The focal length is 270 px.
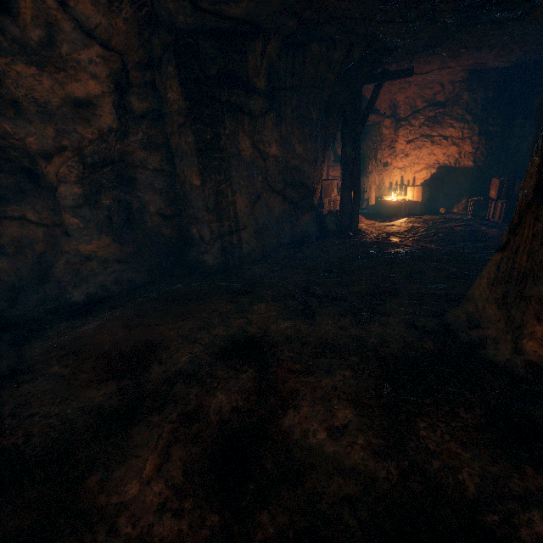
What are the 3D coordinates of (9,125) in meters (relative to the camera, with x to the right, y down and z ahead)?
(-4.25, -2.38, 4.41)

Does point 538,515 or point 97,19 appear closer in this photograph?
point 538,515

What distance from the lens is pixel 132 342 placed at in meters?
3.48

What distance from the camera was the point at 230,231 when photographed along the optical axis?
6117mm

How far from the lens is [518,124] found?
346 inches

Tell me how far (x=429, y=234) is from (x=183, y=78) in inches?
282

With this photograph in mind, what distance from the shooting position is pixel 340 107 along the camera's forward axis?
7.34m

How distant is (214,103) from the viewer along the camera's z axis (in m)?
5.38

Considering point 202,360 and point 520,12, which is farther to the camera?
point 520,12

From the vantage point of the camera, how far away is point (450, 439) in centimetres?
203

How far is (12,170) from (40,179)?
0.57 metres

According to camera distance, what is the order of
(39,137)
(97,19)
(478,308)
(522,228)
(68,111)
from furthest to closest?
(68,111) → (39,137) → (97,19) → (478,308) → (522,228)

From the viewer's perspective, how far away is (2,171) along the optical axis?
5391mm

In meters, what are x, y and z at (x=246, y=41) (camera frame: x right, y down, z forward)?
(-0.47, -4.31, 5.10)

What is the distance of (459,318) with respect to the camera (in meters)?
3.27

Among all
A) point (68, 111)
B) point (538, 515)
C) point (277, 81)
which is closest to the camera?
point (538, 515)

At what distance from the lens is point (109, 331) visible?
12.2 ft

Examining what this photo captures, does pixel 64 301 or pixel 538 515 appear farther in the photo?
pixel 64 301

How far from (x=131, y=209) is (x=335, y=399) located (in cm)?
595

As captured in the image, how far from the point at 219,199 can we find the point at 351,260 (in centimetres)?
325

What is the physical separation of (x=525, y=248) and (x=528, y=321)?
641 mm

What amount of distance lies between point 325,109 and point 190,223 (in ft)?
15.8

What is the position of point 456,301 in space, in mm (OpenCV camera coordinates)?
(2748, 449, 4043)
